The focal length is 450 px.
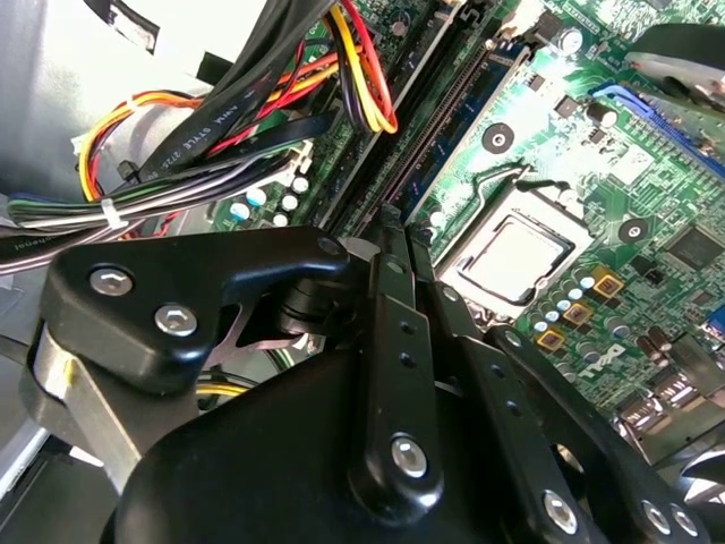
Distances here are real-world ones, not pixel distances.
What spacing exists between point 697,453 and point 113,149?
0.276m

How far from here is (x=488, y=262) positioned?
0.631 ft

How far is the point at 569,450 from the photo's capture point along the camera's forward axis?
0.095 m

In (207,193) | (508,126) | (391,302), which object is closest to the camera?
(391,302)

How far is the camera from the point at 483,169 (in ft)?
0.573

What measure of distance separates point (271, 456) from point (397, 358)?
0.099 feet

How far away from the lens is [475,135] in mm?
167

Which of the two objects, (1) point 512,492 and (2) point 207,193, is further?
(2) point 207,193

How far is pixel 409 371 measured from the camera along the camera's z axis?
0.081 metres

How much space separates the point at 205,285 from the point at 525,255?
0.147 metres

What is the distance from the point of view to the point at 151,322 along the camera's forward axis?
2.70 inches

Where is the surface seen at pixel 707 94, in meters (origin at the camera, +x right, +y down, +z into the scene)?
(0.085, -0.043, 0.109)

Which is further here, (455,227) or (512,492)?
(455,227)

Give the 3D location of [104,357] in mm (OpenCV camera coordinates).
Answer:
(-39, 13, 67)

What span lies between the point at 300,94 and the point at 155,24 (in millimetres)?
39

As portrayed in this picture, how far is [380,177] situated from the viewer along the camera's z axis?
0.568 feet

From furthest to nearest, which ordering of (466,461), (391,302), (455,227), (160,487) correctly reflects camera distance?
(455,227)
(391,302)
(466,461)
(160,487)

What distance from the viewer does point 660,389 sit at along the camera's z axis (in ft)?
0.771

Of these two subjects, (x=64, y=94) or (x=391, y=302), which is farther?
(x=64, y=94)

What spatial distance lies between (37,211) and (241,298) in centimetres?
6.5

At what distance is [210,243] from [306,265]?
0.023m

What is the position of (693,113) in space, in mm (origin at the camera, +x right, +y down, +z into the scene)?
(90, -42, 120)

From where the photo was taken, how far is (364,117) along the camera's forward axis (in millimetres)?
104
